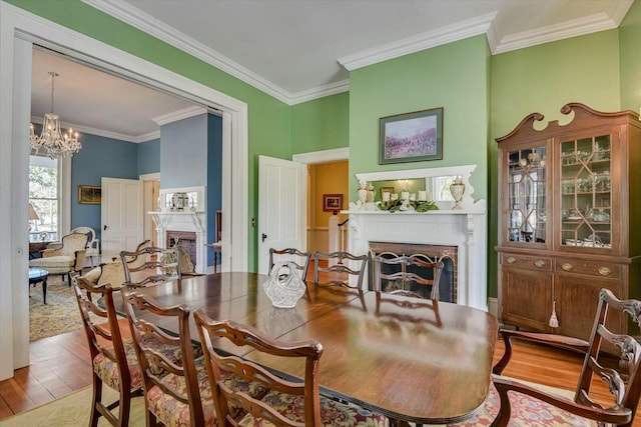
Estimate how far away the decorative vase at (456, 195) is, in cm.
302.7
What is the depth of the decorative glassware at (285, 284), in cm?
171.0
